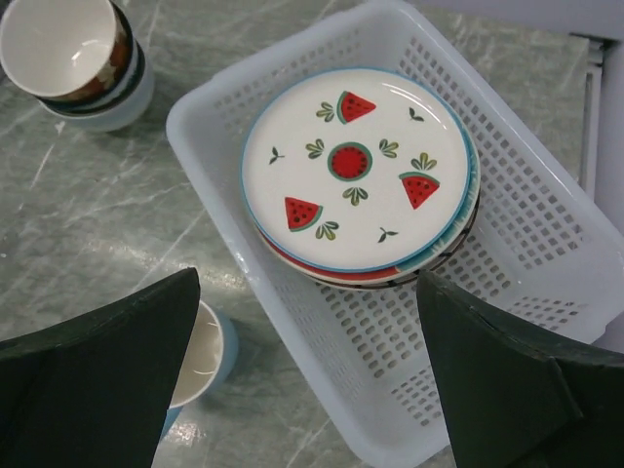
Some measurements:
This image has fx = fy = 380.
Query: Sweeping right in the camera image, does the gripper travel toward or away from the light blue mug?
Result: away from
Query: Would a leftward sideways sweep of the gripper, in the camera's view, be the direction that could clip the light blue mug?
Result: yes
